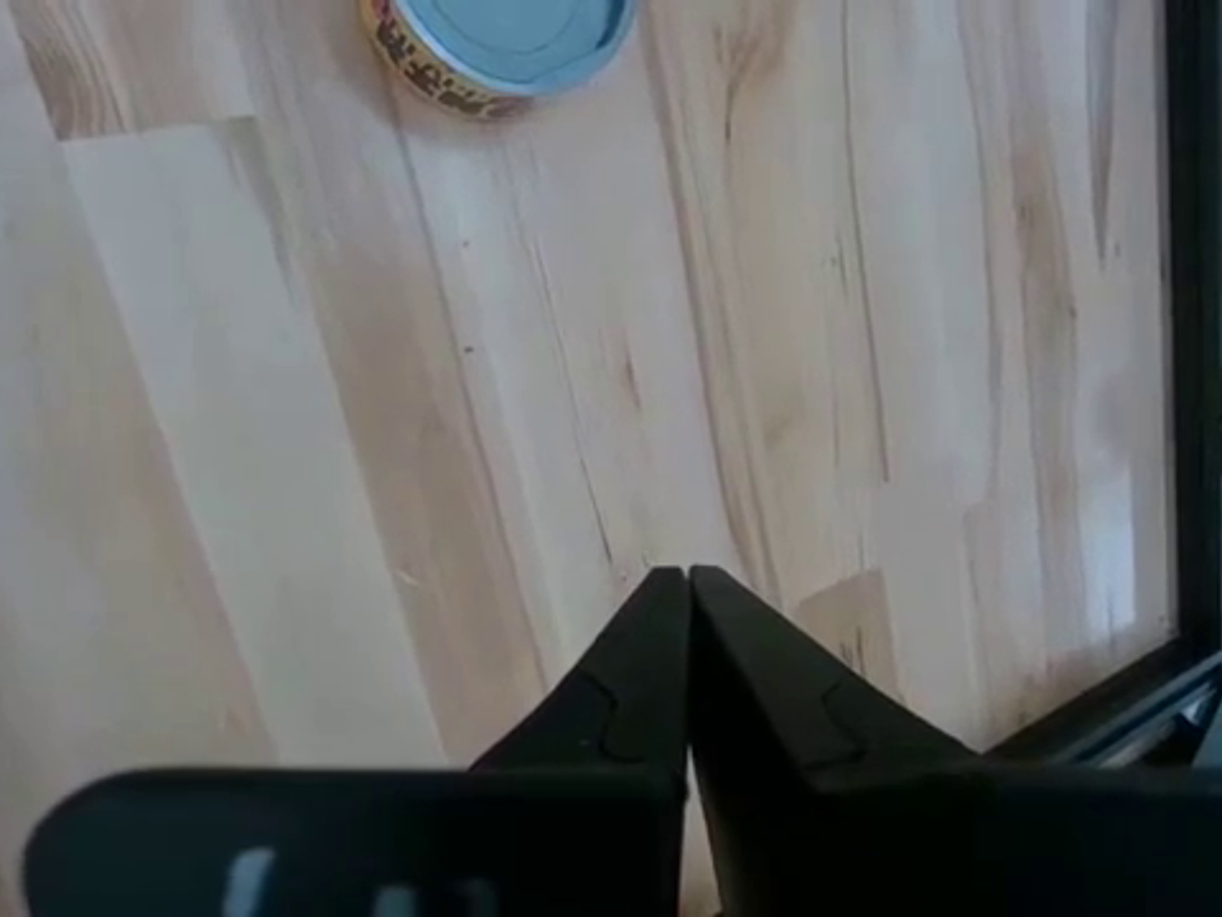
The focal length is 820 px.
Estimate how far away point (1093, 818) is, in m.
0.033
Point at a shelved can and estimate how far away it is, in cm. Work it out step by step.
Location: (484, 54)
Opposite edges: (385, 59), (609, 59)
Apparent span = 609 - 385 = 224 px
Actual span ≈ 5.9 cm
Depth = focal length · actual span / apparent span = 820 · 5.9 / 224 = 21.6 cm
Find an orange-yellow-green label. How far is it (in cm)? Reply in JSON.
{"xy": [428, 75], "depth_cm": 20.7}
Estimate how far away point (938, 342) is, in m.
0.317
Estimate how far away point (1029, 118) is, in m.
0.322
